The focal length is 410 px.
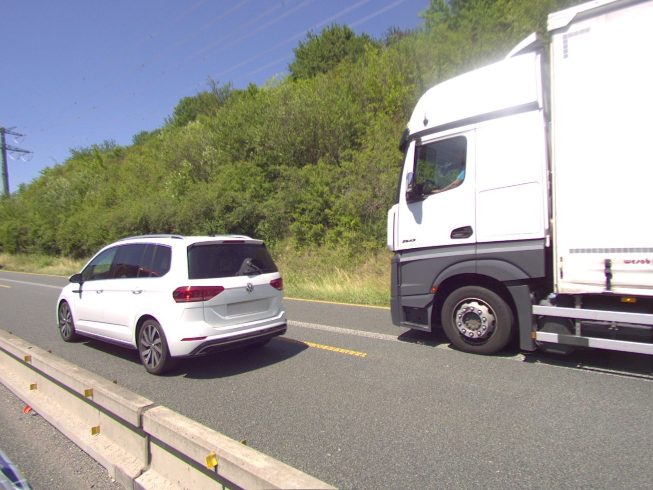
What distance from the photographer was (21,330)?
7.40 m

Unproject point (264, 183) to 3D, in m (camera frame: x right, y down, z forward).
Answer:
(-3.02, -2.87, 19.60)

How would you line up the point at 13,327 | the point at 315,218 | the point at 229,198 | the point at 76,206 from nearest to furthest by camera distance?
the point at 13,327 < the point at 315,218 < the point at 229,198 < the point at 76,206

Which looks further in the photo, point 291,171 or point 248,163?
point 248,163

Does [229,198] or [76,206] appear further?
[76,206]

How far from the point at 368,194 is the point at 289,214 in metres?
4.18

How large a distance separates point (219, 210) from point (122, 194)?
15.3m

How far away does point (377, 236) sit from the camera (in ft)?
47.7

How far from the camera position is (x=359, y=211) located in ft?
51.5

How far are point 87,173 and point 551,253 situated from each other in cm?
5301

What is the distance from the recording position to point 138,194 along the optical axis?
1161 inches

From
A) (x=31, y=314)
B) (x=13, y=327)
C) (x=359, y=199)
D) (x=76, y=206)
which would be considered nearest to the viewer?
(x=13, y=327)

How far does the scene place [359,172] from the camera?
50.8 ft

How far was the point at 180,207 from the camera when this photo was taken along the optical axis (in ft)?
73.0

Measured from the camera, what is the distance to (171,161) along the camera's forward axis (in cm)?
2867

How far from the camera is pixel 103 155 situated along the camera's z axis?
177 feet

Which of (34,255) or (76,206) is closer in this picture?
(76,206)

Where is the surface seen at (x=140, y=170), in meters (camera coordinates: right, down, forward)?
(-15.58, -6.10, 33.39)

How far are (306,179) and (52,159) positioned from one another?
2195 inches

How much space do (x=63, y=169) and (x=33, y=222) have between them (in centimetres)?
2466

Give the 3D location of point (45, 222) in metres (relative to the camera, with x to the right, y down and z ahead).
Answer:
(-24.35, -1.90, 34.25)

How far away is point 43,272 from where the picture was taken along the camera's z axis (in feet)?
90.9

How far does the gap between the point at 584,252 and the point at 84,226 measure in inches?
1293
